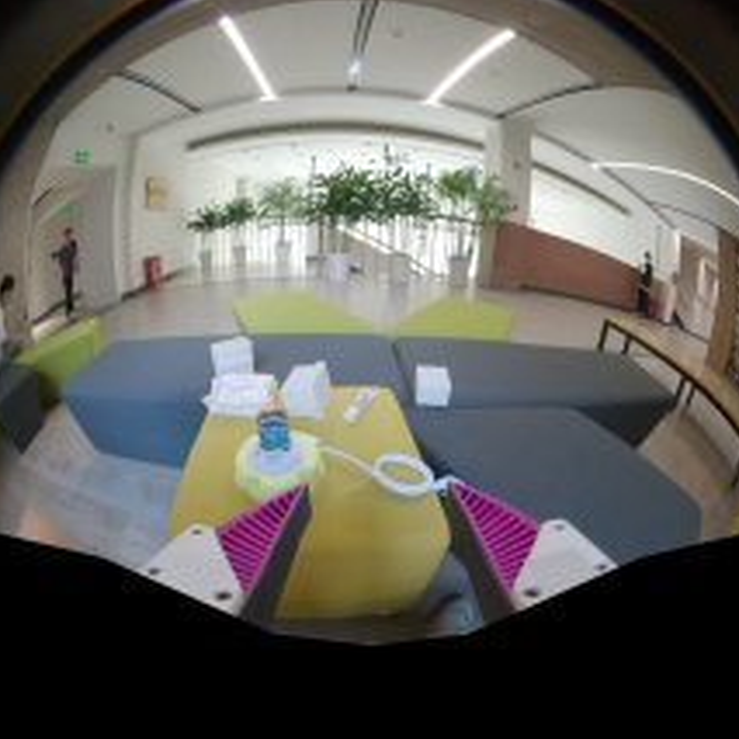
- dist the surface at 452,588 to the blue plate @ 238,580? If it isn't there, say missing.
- missing
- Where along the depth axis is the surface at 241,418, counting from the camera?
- 0.567 meters
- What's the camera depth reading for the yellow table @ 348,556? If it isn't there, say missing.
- 0.338 meters
